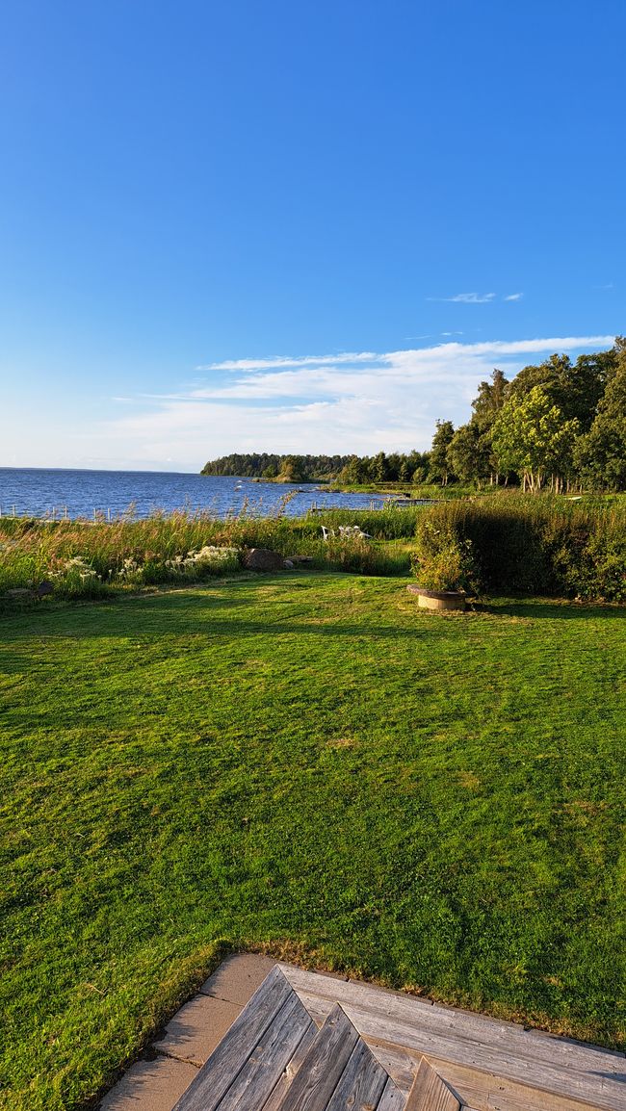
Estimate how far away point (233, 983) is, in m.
2.232
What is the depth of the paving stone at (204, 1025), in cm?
203.5
